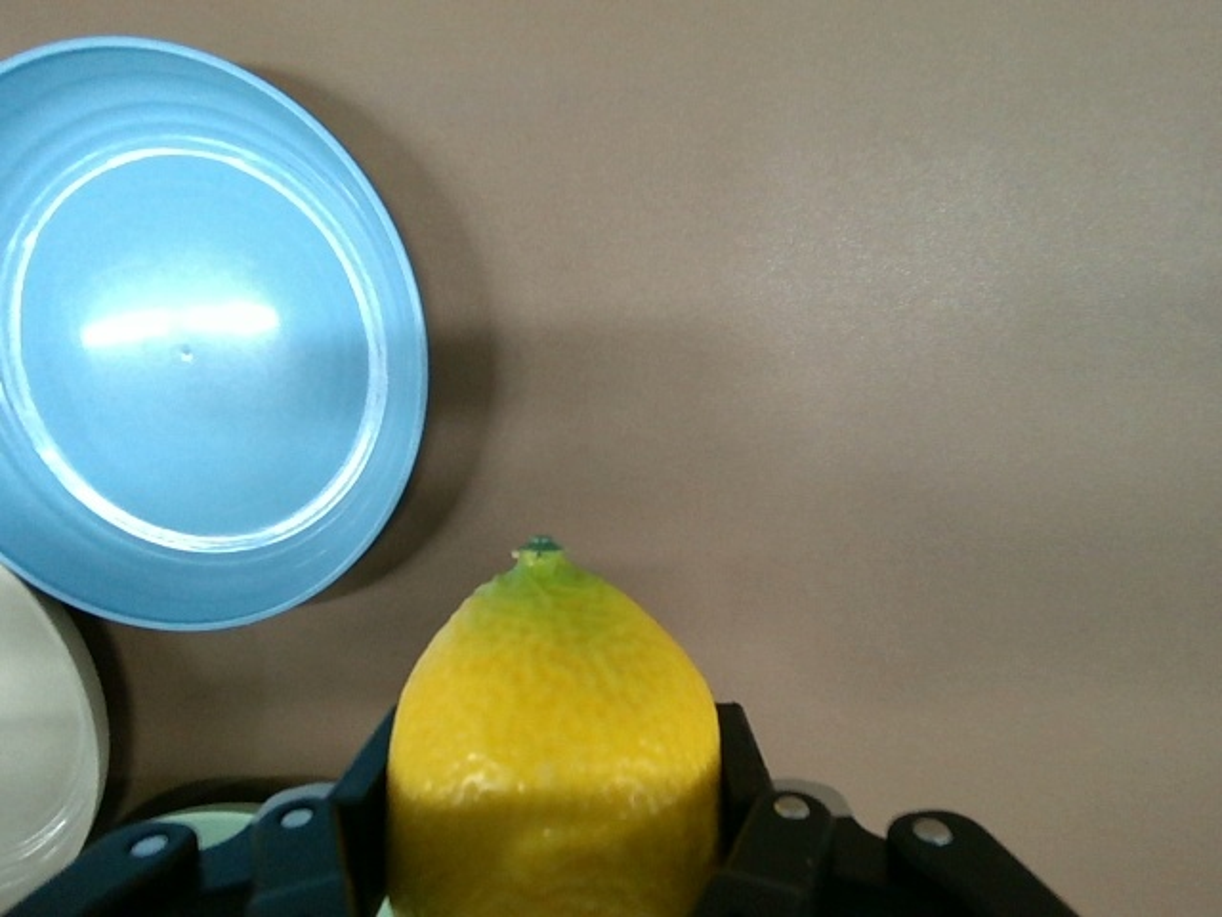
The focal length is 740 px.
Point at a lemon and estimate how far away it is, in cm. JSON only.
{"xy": [552, 744], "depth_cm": 10.5}
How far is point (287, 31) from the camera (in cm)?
24.9
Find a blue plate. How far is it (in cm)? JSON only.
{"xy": [191, 327], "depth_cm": 26.8}
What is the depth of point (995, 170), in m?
0.238
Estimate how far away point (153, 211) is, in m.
0.261
